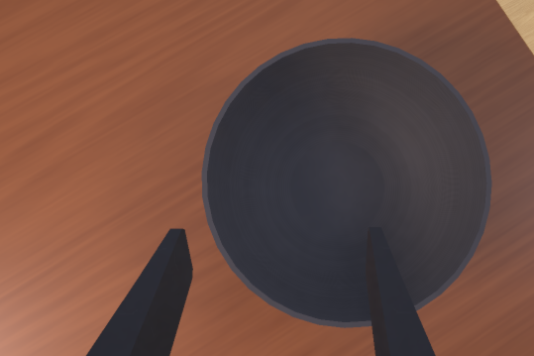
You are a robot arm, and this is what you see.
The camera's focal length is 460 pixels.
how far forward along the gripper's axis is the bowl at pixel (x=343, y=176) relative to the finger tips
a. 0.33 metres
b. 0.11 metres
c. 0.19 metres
c
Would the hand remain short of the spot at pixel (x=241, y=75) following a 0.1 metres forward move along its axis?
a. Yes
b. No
a
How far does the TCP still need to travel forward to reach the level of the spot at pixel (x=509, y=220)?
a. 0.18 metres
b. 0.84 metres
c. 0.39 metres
a
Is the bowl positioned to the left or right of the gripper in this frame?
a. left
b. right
b
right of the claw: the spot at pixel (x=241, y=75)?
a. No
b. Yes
a
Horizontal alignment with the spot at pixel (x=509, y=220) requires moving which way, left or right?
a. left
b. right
b
